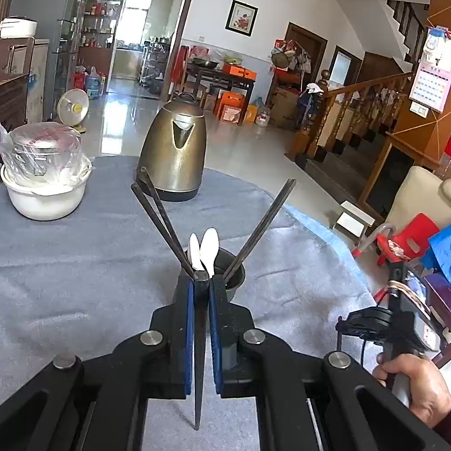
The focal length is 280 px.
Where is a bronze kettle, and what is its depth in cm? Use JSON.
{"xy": [175, 143], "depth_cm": 56.2}
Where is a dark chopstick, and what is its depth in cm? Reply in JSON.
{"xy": [263, 227], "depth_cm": 34.2}
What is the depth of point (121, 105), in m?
3.499
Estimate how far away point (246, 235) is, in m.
0.583
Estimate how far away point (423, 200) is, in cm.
142.7
